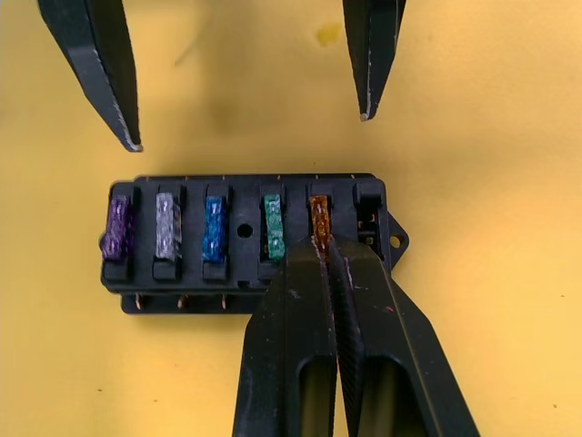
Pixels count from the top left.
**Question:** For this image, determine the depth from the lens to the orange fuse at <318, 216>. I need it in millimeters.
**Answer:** Around 106 mm.

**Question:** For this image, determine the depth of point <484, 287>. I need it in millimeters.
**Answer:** Around 125 mm.

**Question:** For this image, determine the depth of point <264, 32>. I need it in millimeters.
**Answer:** Around 158 mm.

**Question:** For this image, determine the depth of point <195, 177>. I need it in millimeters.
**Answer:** Around 132 mm.

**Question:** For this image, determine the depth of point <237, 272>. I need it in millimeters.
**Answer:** Around 106 mm.

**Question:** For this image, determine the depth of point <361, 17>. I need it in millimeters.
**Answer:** Around 98 mm.

